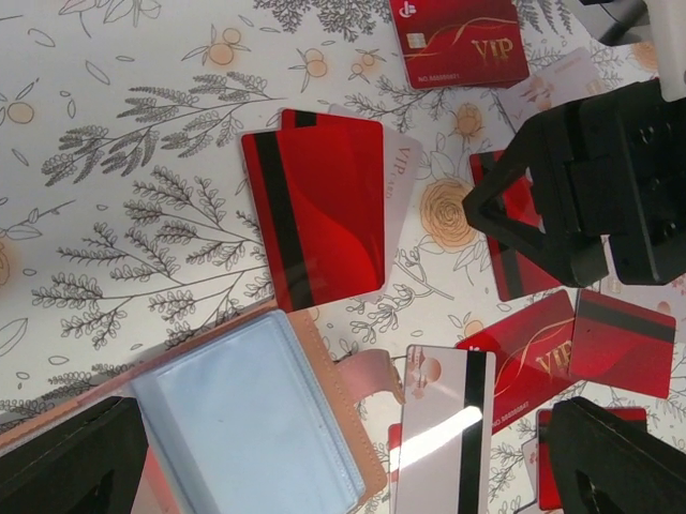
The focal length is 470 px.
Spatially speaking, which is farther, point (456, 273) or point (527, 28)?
point (527, 28)

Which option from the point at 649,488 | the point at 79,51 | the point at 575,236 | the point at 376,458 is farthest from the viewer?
the point at 376,458

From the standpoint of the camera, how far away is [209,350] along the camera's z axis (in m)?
0.194

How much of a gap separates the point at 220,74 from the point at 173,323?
11.8cm

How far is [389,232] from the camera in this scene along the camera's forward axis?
9.40 inches

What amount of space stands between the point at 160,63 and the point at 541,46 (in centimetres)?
22.7

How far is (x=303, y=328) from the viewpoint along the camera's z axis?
0.711 feet

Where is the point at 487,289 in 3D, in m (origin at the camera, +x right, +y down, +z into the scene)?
(0.080, 0.018, 0.258)

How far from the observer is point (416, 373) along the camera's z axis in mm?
238

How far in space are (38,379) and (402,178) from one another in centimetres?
18.8

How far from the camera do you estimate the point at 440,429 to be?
0.785ft

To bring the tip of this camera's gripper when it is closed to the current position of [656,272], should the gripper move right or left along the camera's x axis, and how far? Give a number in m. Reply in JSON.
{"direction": "right", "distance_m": 0.100}

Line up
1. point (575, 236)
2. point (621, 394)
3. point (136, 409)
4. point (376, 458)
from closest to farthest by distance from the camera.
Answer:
point (136, 409) → point (575, 236) → point (376, 458) → point (621, 394)

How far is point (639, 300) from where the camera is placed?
0.298 metres

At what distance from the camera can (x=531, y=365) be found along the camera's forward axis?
0.864 feet

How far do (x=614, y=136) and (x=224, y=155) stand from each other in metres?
0.157

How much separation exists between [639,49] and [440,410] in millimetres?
285

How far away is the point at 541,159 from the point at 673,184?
43 millimetres

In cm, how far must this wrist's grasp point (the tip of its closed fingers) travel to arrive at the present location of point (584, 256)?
12.5

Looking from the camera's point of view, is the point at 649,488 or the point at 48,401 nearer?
the point at 649,488

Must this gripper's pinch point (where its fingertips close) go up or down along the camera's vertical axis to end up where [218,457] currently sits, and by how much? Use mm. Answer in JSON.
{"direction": "down", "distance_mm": 49}

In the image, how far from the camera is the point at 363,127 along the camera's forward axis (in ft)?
0.782

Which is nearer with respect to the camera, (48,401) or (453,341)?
(48,401)

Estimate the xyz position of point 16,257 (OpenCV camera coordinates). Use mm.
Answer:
(-130, 0, 182)

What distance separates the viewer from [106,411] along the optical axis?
0.273 ft

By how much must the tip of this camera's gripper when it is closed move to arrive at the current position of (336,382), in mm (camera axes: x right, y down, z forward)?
(-4, 25, 124)

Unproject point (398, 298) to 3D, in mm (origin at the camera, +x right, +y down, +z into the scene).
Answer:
(28, 21, 239)
